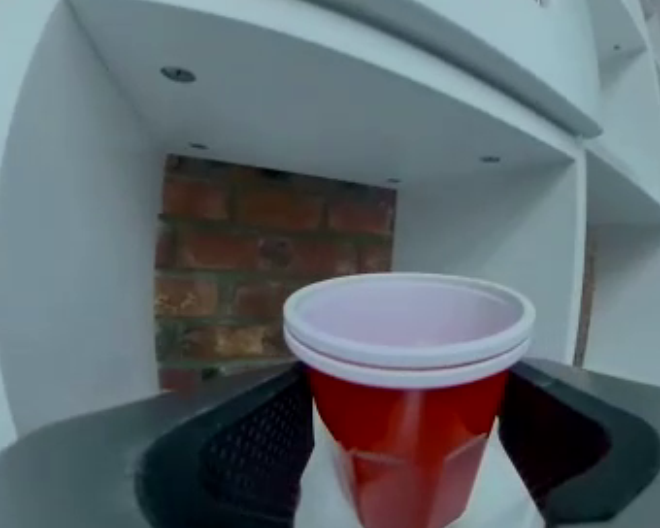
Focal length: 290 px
* **the point at column 474, row 177 z distance from camera (centimetres):** 22
* **the point at column 515, row 457 depth (centimetres):** 7
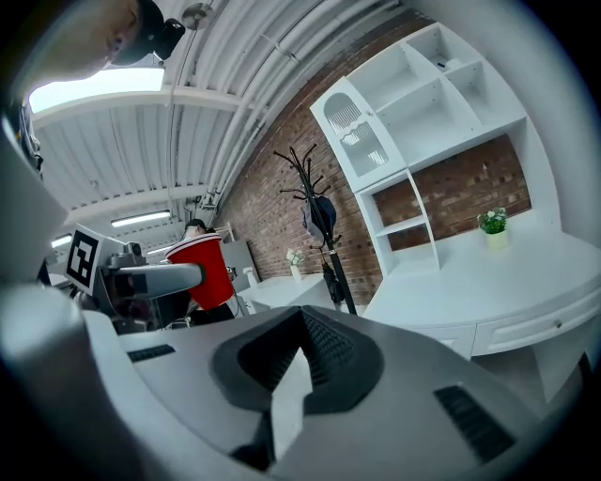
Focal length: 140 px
* **the cup at column 208, row 273 z distance from camera (centimetres):** 14
* **the point at column 279, row 174 depth (centimetres):** 153
